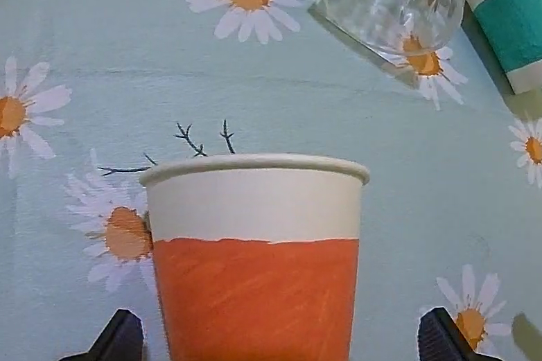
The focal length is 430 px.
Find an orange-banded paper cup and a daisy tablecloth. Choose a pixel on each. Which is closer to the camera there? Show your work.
Orange-banded paper cup: pixel (258, 303), depth ~ 11.3 cm
Daisy tablecloth: pixel (19, 32), depth ~ 16.0 cm
Comparison: 11.3 < 16.0
Closer to the camera: orange-banded paper cup
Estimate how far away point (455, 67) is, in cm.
24.1
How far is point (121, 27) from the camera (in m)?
0.177
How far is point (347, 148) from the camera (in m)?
0.203
